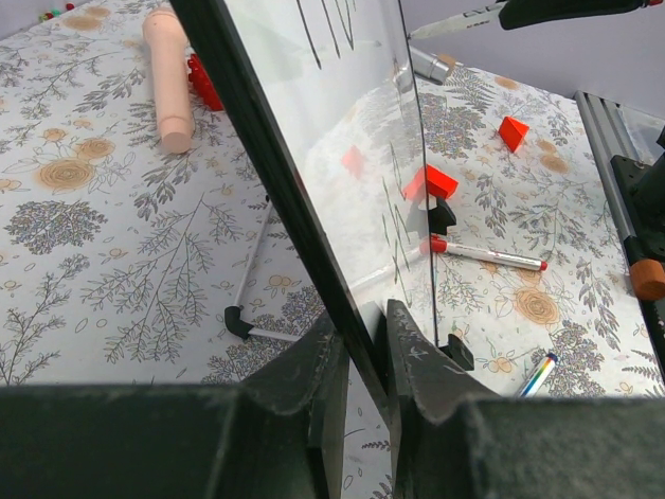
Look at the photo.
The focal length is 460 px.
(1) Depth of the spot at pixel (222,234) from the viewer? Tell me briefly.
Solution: From the lens, the spot at pixel (222,234) is about 37.8 centimeters away.
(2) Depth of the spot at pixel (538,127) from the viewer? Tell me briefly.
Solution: From the lens, the spot at pixel (538,127) is about 62.3 centimeters away.
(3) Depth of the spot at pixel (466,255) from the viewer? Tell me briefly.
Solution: From the lens, the spot at pixel (466,255) is about 41.0 centimeters away.
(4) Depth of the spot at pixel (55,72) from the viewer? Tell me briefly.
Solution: From the lens, the spot at pixel (55,72) is about 49.5 centimeters away.
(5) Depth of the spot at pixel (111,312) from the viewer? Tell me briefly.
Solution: From the lens, the spot at pixel (111,312) is about 31.3 centimeters away.
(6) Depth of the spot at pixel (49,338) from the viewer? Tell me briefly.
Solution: From the lens, the spot at pixel (49,338) is about 29.4 centimeters away.
